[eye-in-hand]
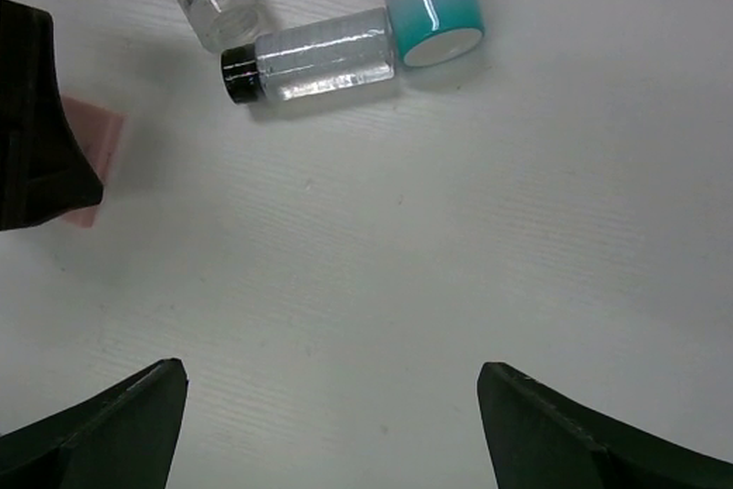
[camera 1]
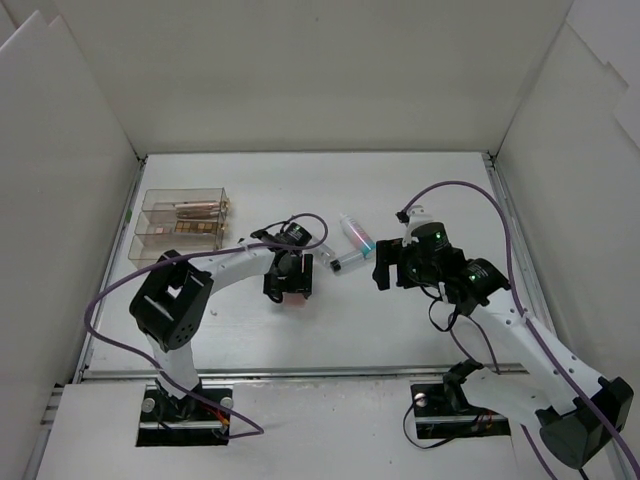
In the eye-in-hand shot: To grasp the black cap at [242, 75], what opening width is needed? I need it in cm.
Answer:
1.8
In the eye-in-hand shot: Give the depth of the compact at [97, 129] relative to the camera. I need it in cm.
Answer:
33.9
